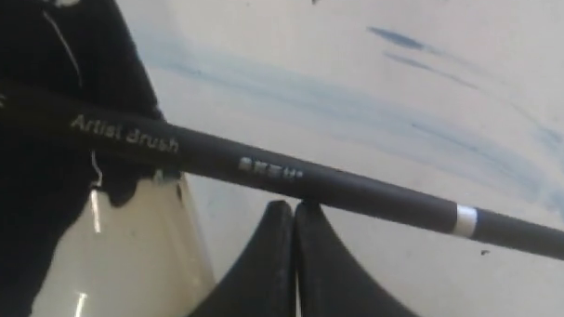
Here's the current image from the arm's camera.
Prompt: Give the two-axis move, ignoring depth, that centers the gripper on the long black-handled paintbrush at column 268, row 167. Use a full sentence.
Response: Aiming the tool tip at the long black-handled paintbrush at column 268, row 167 without moving forward requires 0.6 cm left and 2.3 cm up.

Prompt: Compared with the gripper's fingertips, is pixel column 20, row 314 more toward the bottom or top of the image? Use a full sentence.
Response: Pixel column 20, row 314 is nearer the bottom of the image than the gripper's fingertips.

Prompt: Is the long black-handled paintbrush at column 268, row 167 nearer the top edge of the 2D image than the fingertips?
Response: Yes.

